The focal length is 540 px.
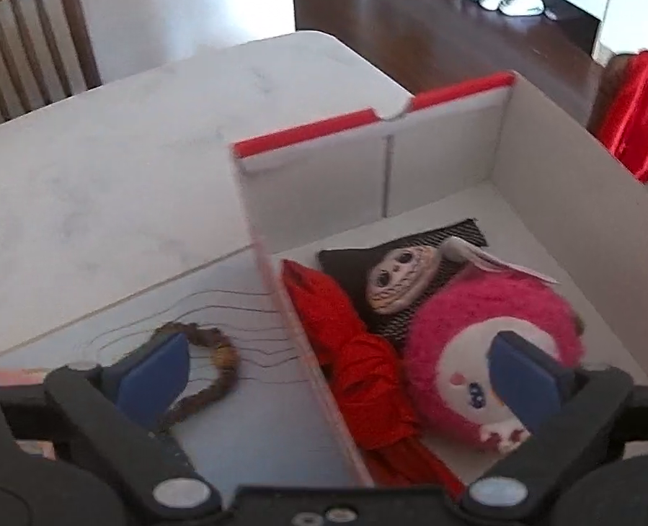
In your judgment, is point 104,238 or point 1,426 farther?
point 104,238

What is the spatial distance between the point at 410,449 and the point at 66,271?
28.2 cm

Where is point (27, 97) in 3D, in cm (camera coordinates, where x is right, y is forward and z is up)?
(-66.7, 102.6, 35.2)

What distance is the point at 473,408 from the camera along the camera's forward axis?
0.254m

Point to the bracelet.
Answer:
(203, 374)

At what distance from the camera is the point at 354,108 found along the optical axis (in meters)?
0.484

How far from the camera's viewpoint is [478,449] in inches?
10.64

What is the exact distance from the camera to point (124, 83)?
52.3 cm

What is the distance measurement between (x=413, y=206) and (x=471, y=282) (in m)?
0.133

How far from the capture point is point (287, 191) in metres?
0.332

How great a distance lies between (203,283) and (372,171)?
5.49 inches

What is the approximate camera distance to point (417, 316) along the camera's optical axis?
0.280 m

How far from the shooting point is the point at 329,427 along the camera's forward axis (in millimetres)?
303

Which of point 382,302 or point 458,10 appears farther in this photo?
point 458,10

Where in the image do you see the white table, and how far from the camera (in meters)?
[16,189], 0.434 meters

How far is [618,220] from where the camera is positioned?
0.290 m

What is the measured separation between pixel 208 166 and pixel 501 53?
70.01 inches

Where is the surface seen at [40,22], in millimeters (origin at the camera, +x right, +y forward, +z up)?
(-604, 929, 486)

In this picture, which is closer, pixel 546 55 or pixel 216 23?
pixel 216 23
